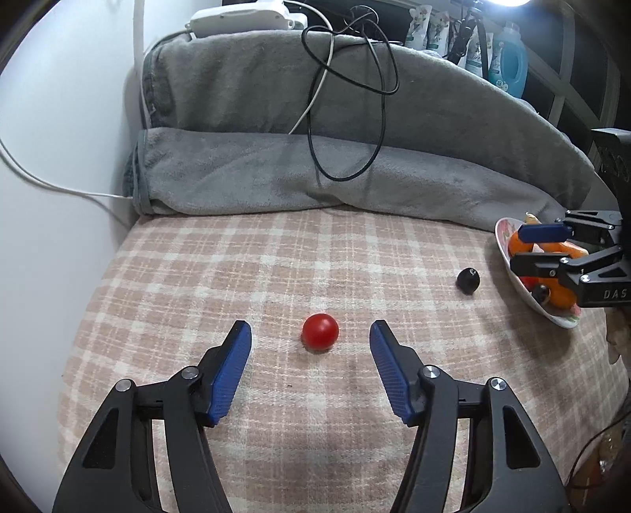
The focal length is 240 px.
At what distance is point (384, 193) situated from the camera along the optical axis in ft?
0.849

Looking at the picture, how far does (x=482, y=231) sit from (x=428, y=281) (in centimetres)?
16.1

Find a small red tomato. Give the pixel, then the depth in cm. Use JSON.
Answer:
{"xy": [320, 332], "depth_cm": 15.6}

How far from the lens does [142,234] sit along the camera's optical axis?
22.6cm

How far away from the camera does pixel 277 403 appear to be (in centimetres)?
13.5

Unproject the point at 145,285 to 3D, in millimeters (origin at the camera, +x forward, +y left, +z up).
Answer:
(183, 151, -22)

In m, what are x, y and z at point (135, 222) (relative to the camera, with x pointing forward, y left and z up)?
(0.246, 0.222, 0.050)

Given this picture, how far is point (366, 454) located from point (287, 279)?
14.9cm

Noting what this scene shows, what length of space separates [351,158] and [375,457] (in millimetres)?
269

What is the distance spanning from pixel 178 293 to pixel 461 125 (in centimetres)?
37.2

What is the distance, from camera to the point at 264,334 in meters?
0.168

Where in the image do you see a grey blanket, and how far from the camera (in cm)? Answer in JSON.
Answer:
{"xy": [313, 175], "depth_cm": 24.8}

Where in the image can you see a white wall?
(59, 158)

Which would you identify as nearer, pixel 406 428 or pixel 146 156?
pixel 406 428

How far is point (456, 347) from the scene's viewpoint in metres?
0.169

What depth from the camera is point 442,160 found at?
25.3cm

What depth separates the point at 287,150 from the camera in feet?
0.809

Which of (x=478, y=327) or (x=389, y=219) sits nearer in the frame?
(x=478, y=327)

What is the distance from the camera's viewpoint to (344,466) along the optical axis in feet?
0.354
